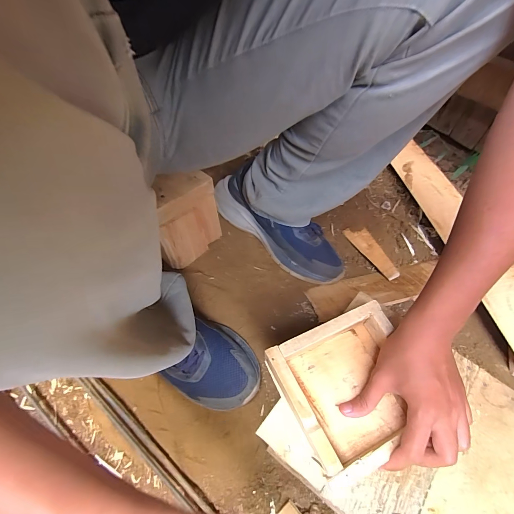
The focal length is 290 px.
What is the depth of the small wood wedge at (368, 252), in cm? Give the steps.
Edge pixels: (348, 228), (394, 279)
Physical size: about 14.1 cm
Apparent size = sqrt((394 - 348)^2 + (279 - 228)^2) = 69 px
Depth = focal length * physical size / apparent size = 290 * 14.1 / 69 = 59.3 cm
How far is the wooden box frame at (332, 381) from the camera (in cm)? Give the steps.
Edge pixels: (318, 325), (383, 464)
Physical size: about 17.1 cm
Apparent size = sqrt((383 - 318)^2 + (464 - 325)^2) = 153 px
Depth = focal length * physical size / apparent size = 290 * 17.1 / 153 = 32.4 cm
